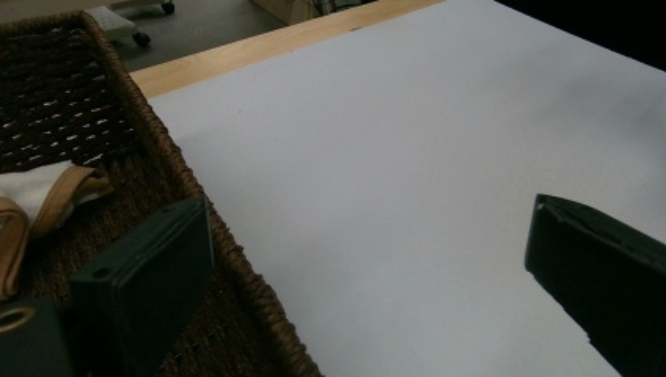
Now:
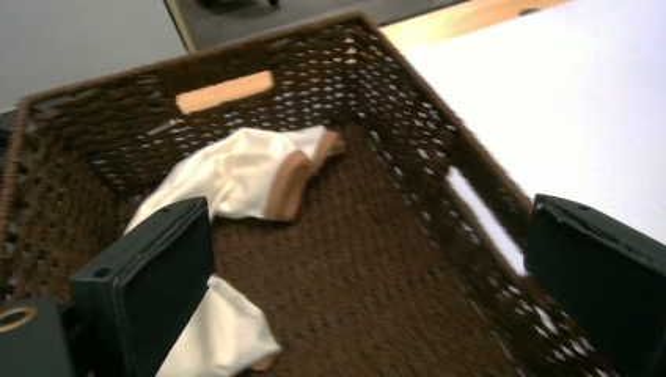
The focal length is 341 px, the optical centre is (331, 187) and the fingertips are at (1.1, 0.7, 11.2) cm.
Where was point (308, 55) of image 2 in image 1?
[20, 70]
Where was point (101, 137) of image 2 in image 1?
out of view
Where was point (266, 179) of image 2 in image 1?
out of view
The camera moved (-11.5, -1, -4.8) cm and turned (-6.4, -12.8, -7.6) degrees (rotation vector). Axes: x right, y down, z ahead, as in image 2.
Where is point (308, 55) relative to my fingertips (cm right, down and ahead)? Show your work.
Same point in image 1: (20, 70)
Lens distortion: small
With the camera's turn undone = (20, 70) rotated by (6.4, 12.8, 7.6) degrees = (144, 15)
Disparity in x = 144 − 308 = -164 px
Pixels from centre = 144 − 331 = -187 px
Depth = (focal length × move right − pixels from centre × move ahead) ÷ disparity = (341 × (-11.5) − (-187) × (-4.8)) ÷ (-164) = (-3921.5 − 897.6) ÷ (-164) = -4819.1 ÷ (-164) = 29.4 cm
Right of the camera = (x − centre x) × depth ÷ focal length = (308 − 331) × 29.4 ÷ 341 = -2.0 cm
Down from the camera = (y − centre y) × depth ÷ focal length = (55 − 187) × 29.4 ÷ 341 = -11.4 cm
From the fingertips = (right, down, depth) − fingertips = (-2.0, -11.4, 29.4) − (1.1, 0.7, 11.2) = (-3.1, -12.1, 18.2) cm
Between the fingers? no
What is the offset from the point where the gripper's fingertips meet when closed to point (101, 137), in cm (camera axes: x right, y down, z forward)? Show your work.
Same point in image 1: out of view, so can't triangulate
Depth ≈ 26.9 cm
Right of the camera ≈ -18.4 cm
Down from the camera ≈ -4.0 cm
From the fingertips = (right, down, depth) − fingertips = (-18.4, -4.0, 26.9) − (1.1, 0.7, 11.2) = (-19.5, -4.7, 15.7) cm
Between the fingers? no
